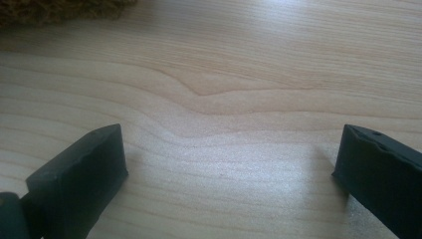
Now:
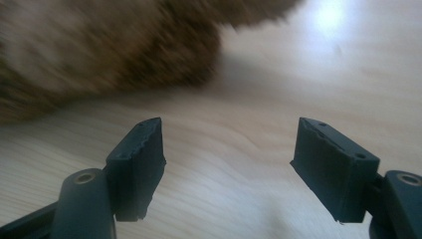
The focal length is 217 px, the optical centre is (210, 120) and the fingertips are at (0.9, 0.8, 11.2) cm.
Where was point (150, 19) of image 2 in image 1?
out of view
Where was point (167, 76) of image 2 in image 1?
[63, 3]
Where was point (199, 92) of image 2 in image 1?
[112, 23]
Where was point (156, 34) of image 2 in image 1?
out of view
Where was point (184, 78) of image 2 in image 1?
[88, 5]
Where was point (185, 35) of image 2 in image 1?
out of view
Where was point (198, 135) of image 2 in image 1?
[110, 85]
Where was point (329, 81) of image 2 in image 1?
[289, 1]
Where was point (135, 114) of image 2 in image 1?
[18, 62]
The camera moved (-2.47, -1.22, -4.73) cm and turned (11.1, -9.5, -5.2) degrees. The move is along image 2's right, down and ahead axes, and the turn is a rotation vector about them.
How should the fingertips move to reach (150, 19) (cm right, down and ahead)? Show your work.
Match in image 1: out of view, so can't triangulate
Estimated depth ≈ 16.0 cm
Right of the camera = (x - centre x) × depth / focal length = (150 - 210) × 16.0 / 217 = -4.4 cm
Down from the camera = (y - centre y) × depth / focal length = (19 - 120) × 16.0 / 217 = -7.4 cm
Offset = (right, down, depth) - fingertips = (-4.4, -7.4, 16.0) - (0.9, 0.8, 11.2) = (-5.3, -8.2, 4.8) cm
Would the fingertips close on that exact spot? no
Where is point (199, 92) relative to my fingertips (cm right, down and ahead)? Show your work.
Match in image 1: (112, 23)
Lens distortion: small
Corrected for the turn = (112, 23) rotated by (-11.1, 9.5, 5.2) degrees = (164, 68)
Parallax in x = 164 - 199 = -35 px
Pixels from centre = 164 - 210 = -46 px
Depth = (focal length × move right - pixels from centre × move ahead) / parallax = (217 × (-2.47) - (-46) × (-4.73)) / (-35) = (-535.99 - 217.58) / (-35) = -753.57 / (-35) = 21.5 cm
Right of the camera = (x - centre x) × depth / focal length = (199 - 210) × 21.5 / 217 = -1.1 cm
Down from the camera = (y - centre y) × depth / focal length = (92 - 120) × 21.5 / 217 = -2.8 cm
Offset = (right, down, depth) - fingertips = (-1.1, -2.8, 21.5) - (0.9, 0.8, 11.2) = (-2.0, -3.6, 10.3) cm
Would the fingertips close on that exact spot? no
